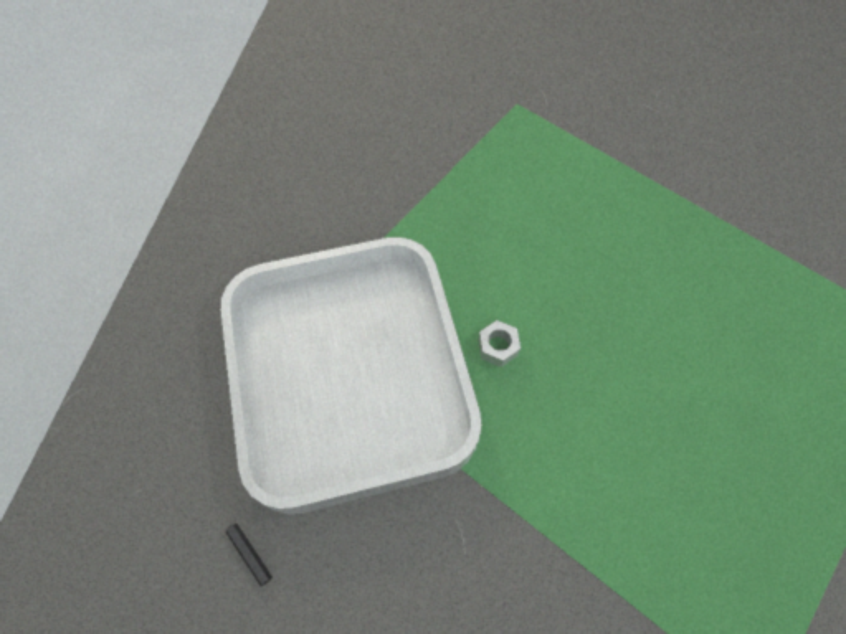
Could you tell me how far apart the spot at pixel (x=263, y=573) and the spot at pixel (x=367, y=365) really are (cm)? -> 14
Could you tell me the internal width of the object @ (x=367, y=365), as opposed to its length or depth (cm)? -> 14
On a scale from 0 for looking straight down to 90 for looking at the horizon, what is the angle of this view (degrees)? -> 26
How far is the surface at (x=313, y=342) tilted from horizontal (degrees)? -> 0
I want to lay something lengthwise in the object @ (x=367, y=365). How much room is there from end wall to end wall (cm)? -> 16
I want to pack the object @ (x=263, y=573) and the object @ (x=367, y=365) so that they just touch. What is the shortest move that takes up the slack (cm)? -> 2
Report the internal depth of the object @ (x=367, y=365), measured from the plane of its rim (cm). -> 2
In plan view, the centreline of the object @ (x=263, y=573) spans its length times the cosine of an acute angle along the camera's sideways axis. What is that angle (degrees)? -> 50
